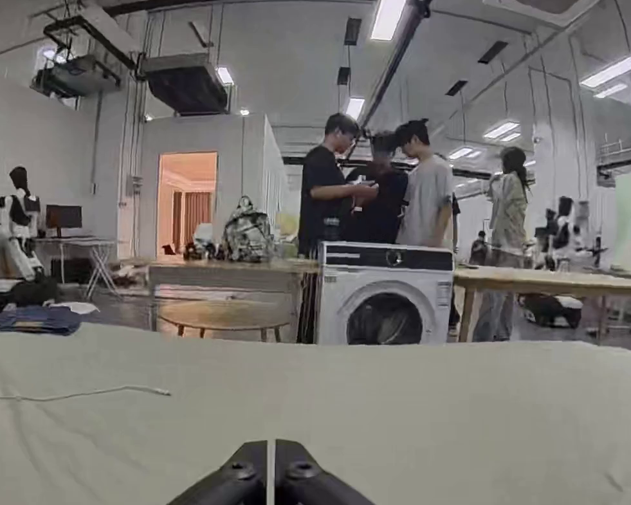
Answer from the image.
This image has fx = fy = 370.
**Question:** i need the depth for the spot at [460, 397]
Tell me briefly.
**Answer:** That's 0.68 m.

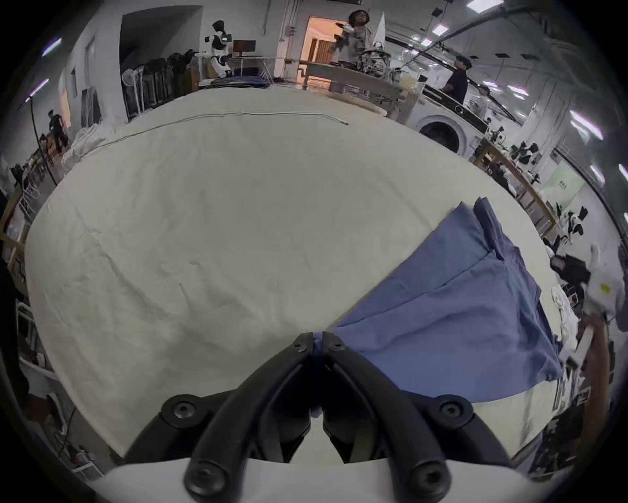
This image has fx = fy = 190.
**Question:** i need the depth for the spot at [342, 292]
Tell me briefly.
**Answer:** That's 0.17 m.

